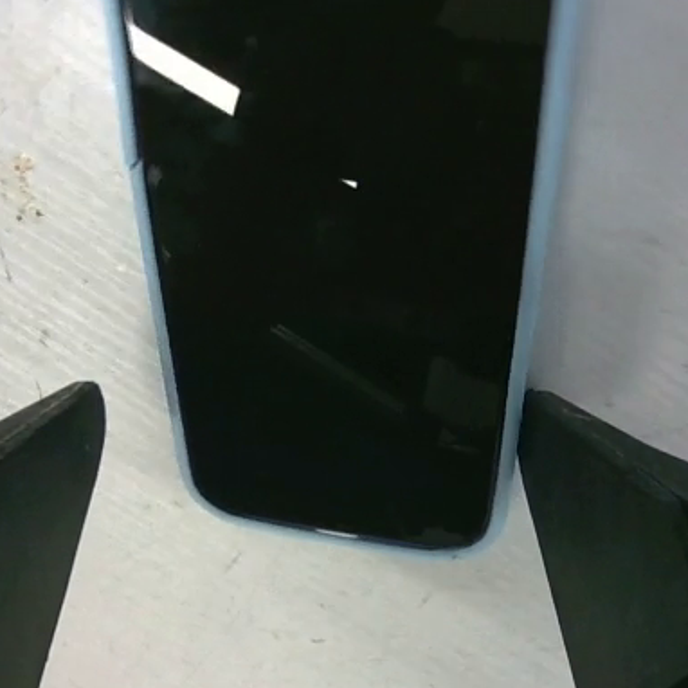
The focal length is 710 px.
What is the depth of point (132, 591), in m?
0.210
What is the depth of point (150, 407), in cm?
17.2
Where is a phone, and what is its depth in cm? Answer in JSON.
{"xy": [341, 58], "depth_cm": 11.2}
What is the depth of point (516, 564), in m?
0.170
